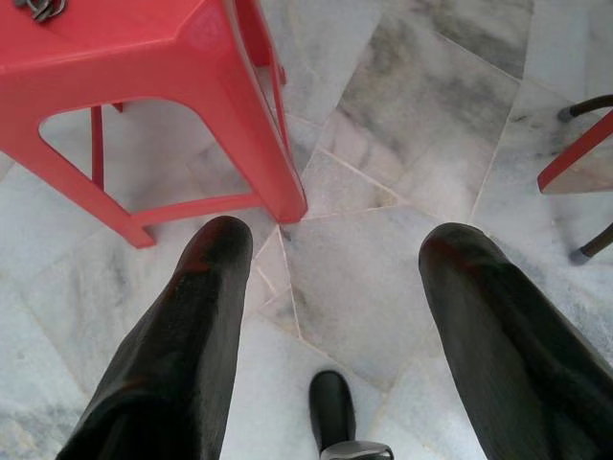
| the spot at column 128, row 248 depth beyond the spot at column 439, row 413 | 9cm |
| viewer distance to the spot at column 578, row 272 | 67cm |
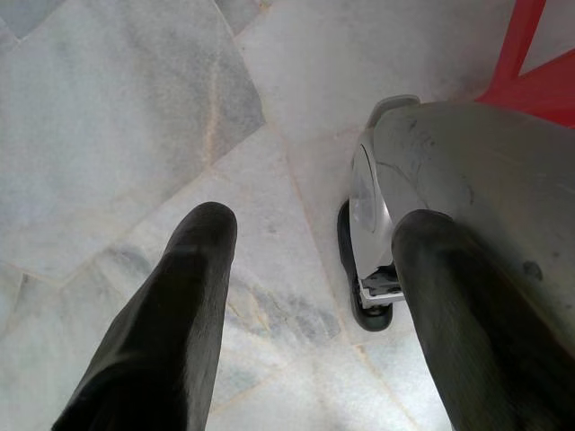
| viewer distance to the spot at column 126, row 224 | 58cm |
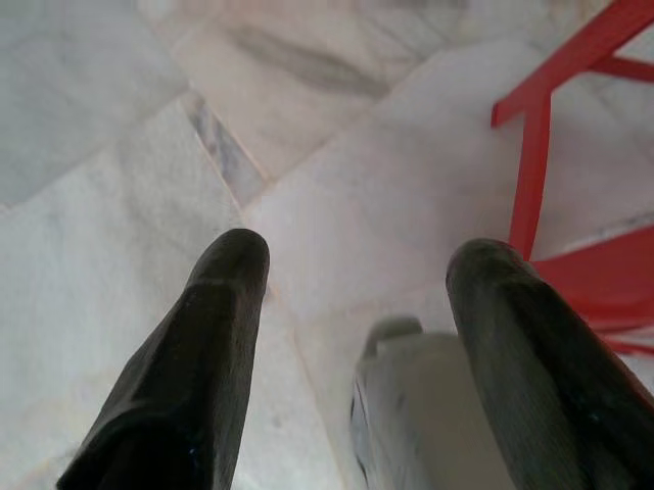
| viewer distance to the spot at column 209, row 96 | 62cm |
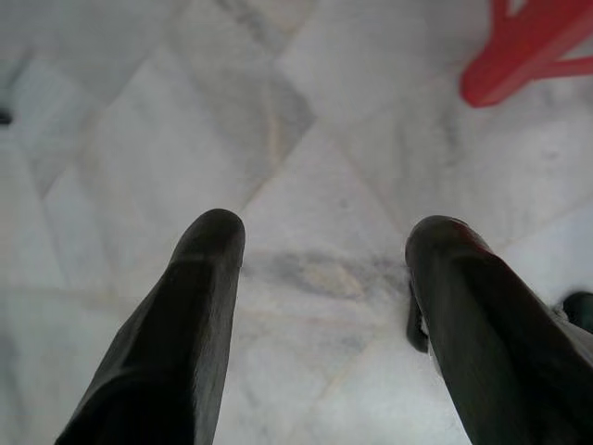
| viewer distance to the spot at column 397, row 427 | 66cm |
